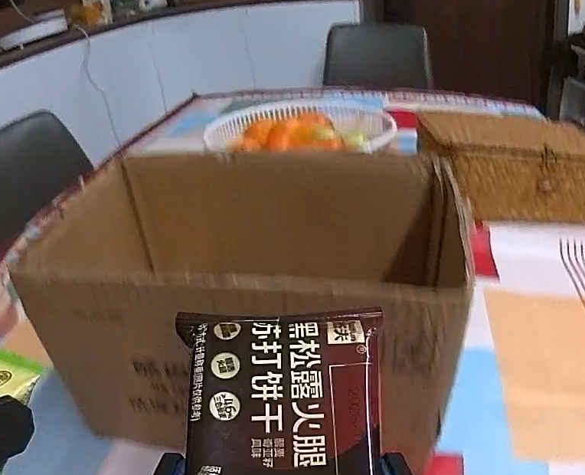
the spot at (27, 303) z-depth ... 23.0 centimeters
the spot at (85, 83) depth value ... 149.0 centimeters
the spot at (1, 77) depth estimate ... 110.0 centimeters
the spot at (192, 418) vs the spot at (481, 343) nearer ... The spot at (192, 418)
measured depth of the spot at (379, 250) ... 33.7 centimeters
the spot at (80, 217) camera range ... 28.9 centimeters
